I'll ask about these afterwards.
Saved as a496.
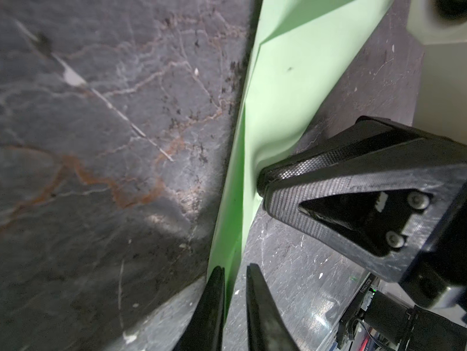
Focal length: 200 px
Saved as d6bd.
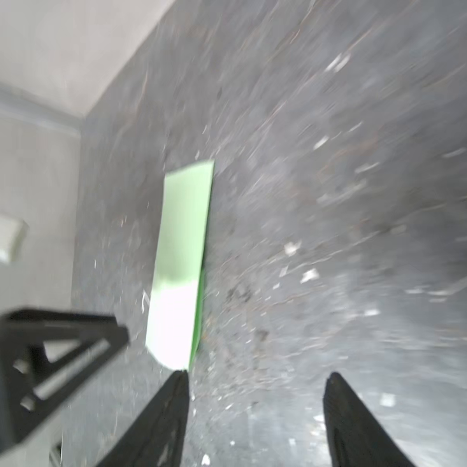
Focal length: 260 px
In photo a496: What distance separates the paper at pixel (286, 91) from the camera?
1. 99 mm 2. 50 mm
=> 1. 99 mm
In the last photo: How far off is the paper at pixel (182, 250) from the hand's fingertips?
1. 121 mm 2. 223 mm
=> 2. 223 mm
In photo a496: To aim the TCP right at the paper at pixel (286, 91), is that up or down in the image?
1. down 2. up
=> 2. up
